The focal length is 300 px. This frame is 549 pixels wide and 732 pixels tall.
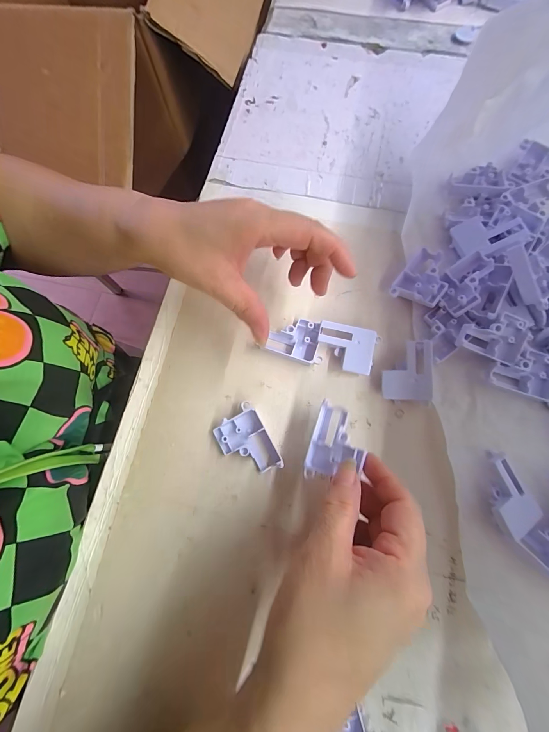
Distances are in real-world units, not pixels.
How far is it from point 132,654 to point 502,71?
1.592 ft

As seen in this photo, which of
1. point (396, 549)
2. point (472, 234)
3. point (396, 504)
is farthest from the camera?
point (472, 234)

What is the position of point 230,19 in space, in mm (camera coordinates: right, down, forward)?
(-54, -421, 370)

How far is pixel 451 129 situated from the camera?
267mm

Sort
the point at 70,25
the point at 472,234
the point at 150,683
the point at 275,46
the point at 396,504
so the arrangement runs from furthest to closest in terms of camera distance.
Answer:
the point at 275,46 > the point at 70,25 > the point at 472,234 > the point at 150,683 > the point at 396,504

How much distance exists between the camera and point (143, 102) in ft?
1.212

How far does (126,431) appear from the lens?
238mm

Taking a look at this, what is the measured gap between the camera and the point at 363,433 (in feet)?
0.769

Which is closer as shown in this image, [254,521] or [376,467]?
[376,467]

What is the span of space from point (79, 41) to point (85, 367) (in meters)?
0.325

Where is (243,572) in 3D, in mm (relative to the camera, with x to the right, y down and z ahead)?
(-22, 144, 212)

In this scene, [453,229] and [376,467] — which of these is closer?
[376,467]

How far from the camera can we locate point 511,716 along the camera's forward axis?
0.189 meters

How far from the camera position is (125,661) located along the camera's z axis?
198mm

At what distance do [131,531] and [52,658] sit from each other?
8.8cm

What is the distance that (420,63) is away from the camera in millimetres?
330

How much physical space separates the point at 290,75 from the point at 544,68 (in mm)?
230

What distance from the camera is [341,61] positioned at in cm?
33.2

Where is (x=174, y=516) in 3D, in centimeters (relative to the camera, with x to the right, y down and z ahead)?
(-7.2, 10.8, 22.0)

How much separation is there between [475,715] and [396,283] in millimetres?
294

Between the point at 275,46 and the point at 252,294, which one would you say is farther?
the point at 275,46

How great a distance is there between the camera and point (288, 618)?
0.443ft

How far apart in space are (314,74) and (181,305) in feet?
0.964
